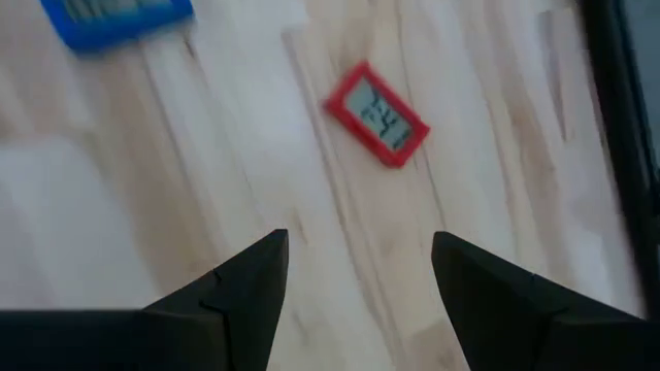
What's the camera depth reading for the surface at <179, 81> (centimetres)? Number only.
18.3
How much distance separates the camera from the surface at <605, 241> (centimetres)? Number only.
28.0
Of the surface at <498, 186> and the surface at <91, 156>, which one is farther from the camera?
surface at <498, 186>
Estimate how far from the lens the surface at <260, 57> is. Use centimetres. Number only.
19.5
How far back from the lens is the surface at <304, 278> (centimetres)? Number only.
20.4
